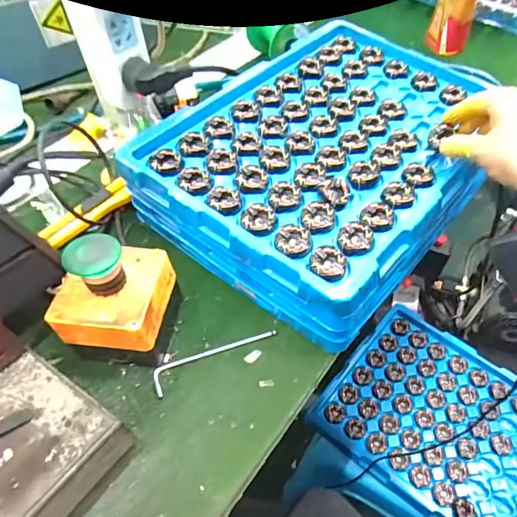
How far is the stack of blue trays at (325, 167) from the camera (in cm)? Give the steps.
Endpoints: (475, 72), (274, 316)
Actual span ≈ 35.4 cm
Apparent span = sqrt((475 - 274)^2 + (316 - 72)^2) = 316 px
Focal length ≈ 410 px
Distance = focal length * actual span / apparent span = 410 * 35.4 / 316 = 45.9 cm
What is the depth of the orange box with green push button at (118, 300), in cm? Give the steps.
Endpoints: (60, 258), (175, 288)
Actual span ≈ 9.6 cm
Apparent span = sqrt((175 - 60)^2 + (288 - 258)^2) = 119 px
Distance = focal length * actual span / apparent span = 410 * 9.6 / 119 = 33.1 cm
